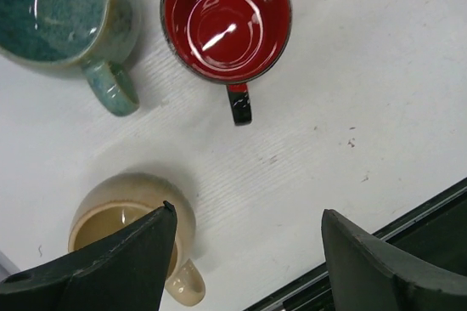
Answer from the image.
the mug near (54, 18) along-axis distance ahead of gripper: 19.4 centimeters
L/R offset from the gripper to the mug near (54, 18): 16.9 centimeters to the left
